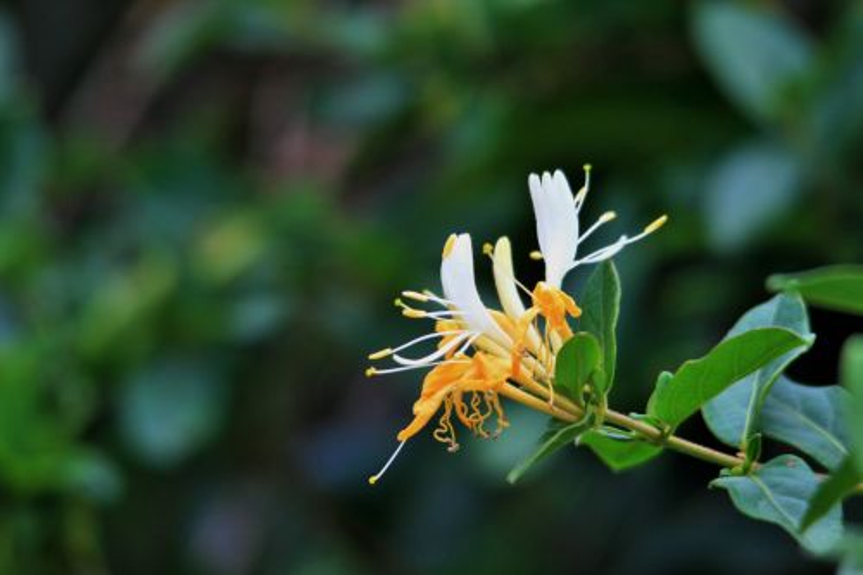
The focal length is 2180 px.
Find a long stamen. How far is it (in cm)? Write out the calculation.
Location: (409, 368)
Edges: (366, 373), (466, 360)
Span in the image = sqrt((466 - 366)^2 + (373 - 360)^2) = 101 px
Physical span: about 2.0 cm
Distance = focal length * physical span / span in the image = 2180 * 2.0 / 101 = 43.2 cm
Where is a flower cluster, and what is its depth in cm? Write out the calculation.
Location: (491, 332)
Edges: (373, 480), (587, 166)
Span in the image = sqrt((587 - 373)^2 + (480 - 166)^2) = 380 px
Physical span: about 7.1 cm
Distance = focal length * physical span / span in the image = 2180 * 7.1 / 380 = 40.7 cm
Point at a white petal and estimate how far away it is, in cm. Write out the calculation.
Location: (466, 289)
Edges: (447, 242), (503, 344)
Span in the image = sqrt((503 - 447)^2 + (344 - 242)^2) = 116 px
Physical span: about 2.2 cm
Distance = focal length * physical span / span in the image = 2180 * 2.2 / 116 = 41.3 cm
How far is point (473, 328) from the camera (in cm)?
41.0
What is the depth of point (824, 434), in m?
0.436
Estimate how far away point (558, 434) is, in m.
0.400
